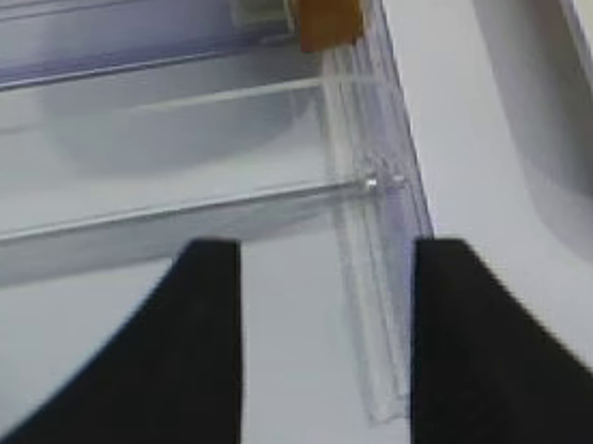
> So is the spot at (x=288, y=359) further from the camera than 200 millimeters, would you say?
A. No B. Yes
B
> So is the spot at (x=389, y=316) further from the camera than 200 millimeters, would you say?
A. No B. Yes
B
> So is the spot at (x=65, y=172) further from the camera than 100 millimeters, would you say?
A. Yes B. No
A
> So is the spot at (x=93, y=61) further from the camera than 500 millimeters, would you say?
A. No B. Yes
A
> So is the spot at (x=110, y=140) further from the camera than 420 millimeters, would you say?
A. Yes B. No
B
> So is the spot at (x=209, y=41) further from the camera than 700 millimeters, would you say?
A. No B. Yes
A
